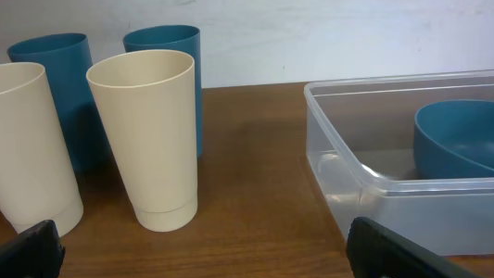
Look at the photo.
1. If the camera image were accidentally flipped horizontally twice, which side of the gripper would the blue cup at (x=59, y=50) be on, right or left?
Left
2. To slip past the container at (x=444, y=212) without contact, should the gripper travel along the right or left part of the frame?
Left
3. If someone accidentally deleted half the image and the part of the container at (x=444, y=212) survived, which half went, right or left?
Left
